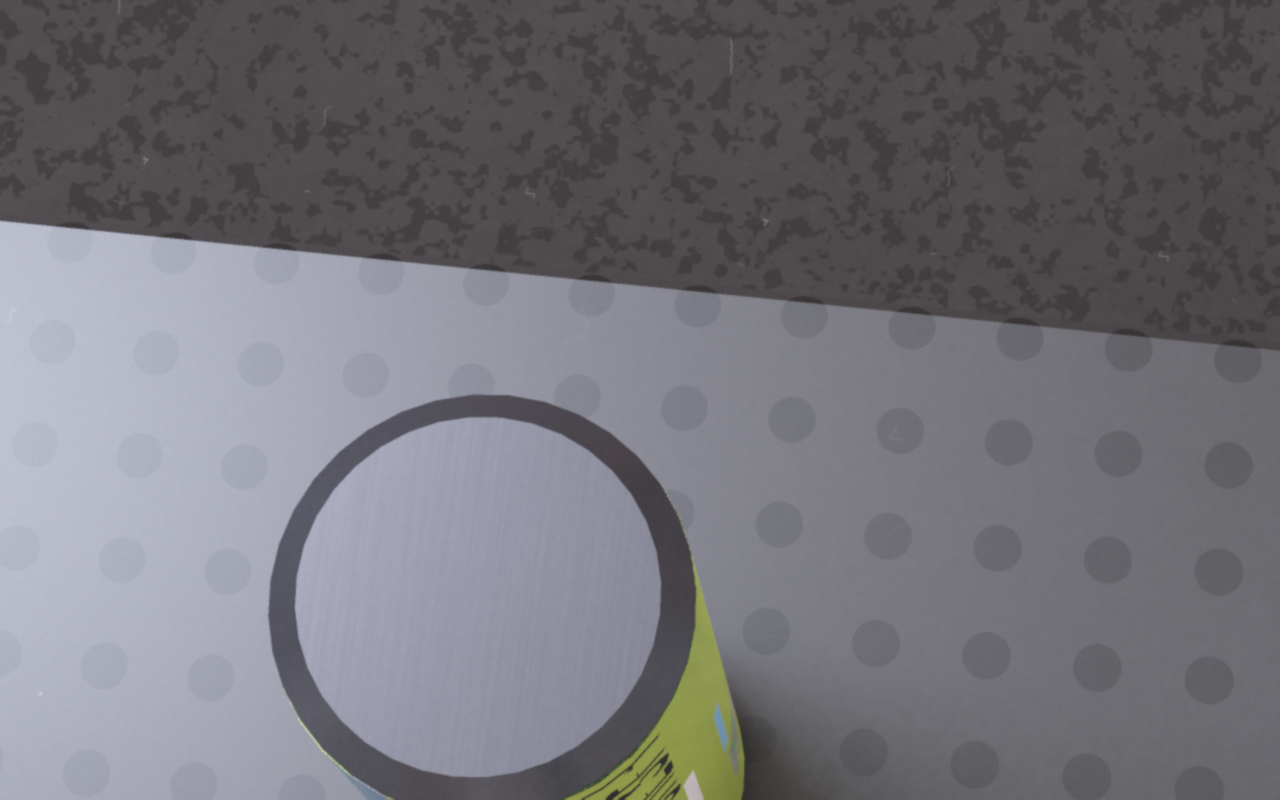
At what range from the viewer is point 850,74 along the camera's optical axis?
50.85 inches

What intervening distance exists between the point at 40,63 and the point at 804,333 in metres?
0.762

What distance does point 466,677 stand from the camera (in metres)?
0.452

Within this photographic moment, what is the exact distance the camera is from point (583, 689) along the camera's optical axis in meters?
0.450

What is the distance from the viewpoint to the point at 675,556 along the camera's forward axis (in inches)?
17.94

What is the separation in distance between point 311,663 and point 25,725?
151 millimetres

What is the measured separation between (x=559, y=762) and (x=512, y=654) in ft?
0.047

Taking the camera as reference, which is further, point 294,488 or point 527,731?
point 294,488

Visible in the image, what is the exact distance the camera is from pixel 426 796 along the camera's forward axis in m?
0.451

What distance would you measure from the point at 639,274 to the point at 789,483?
0.688 metres

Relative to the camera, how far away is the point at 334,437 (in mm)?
600

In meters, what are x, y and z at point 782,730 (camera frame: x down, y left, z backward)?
(0.052, -0.022, -0.583)

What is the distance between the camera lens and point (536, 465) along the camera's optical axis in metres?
0.458

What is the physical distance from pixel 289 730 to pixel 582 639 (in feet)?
0.482

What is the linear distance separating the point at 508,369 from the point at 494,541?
0.483ft

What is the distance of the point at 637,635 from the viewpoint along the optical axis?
0.451 m

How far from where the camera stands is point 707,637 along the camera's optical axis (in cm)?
48.0

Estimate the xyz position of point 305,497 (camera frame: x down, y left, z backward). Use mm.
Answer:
(12, 42, -463)

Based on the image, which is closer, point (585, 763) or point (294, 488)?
point (585, 763)

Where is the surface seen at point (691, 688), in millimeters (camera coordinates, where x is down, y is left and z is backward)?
(36, -6, -467)
